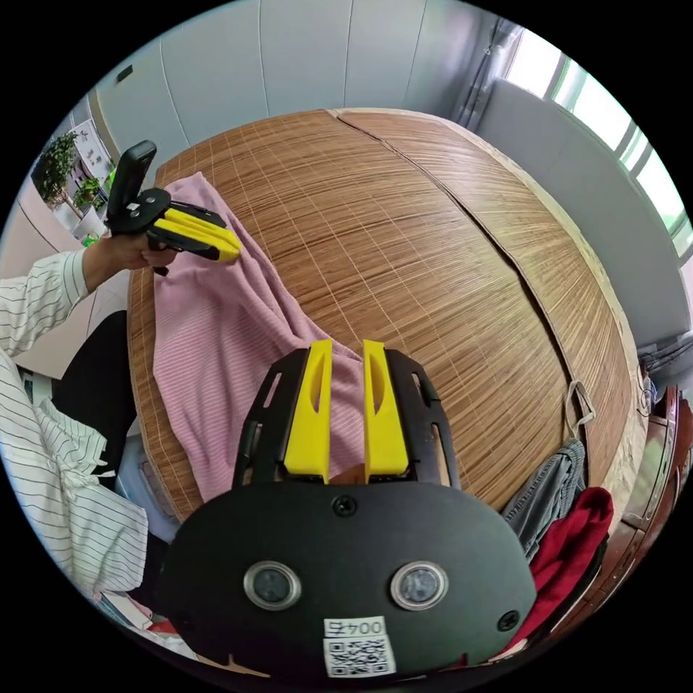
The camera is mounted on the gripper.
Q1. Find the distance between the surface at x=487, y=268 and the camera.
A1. 16.5 inches

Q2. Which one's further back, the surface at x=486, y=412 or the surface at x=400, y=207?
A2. the surface at x=400, y=207

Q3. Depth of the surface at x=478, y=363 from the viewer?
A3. 14.2 inches

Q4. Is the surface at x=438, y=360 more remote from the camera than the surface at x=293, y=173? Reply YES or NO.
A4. NO

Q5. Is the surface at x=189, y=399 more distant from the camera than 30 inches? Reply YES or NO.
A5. NO

